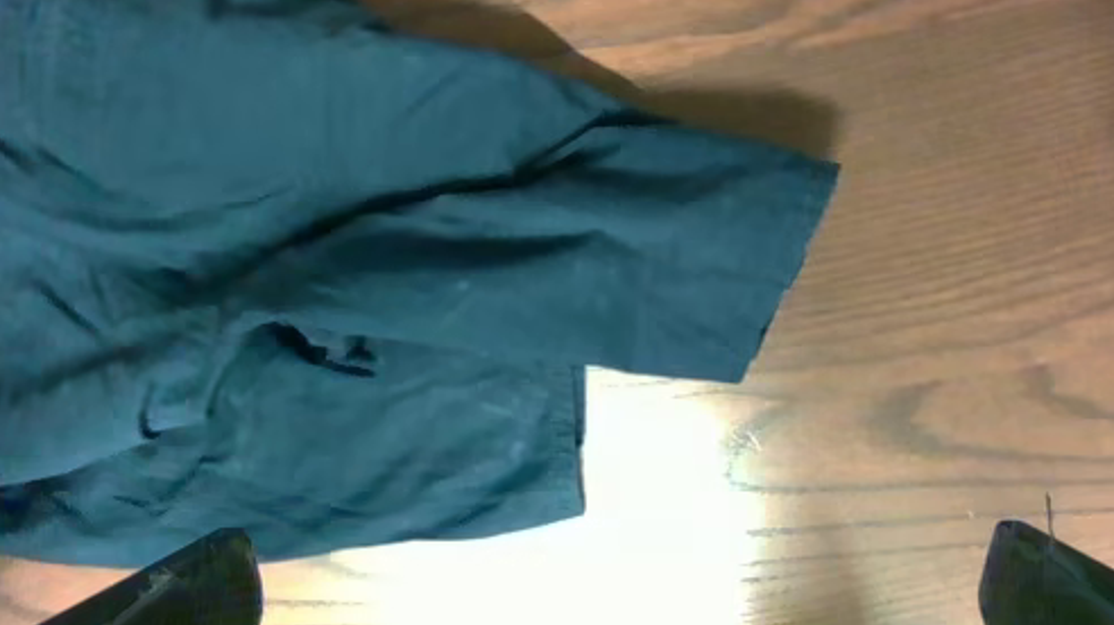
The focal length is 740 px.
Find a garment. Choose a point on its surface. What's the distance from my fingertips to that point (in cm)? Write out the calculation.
Where the fingertips would meet: at (612, 586), depth: about 9.5 cm
Garment: at (286, 232), depth: about 37.9 cm
Ahead = object depth - fingertip depth = 37.9 - 9.5 = 28.4 cm
Right of the fingertips: about -16.9 cm
Down from the fingertips: about -7.8 cm
Distance = sqrt(ahead^2 + right^2 + down^2) = sqrt(28.4^2 + (-16.9)^2 + (-7.8)^2) = 34.0 cm
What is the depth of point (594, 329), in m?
0.35
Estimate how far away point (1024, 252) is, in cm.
37.2
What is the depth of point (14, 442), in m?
0.39
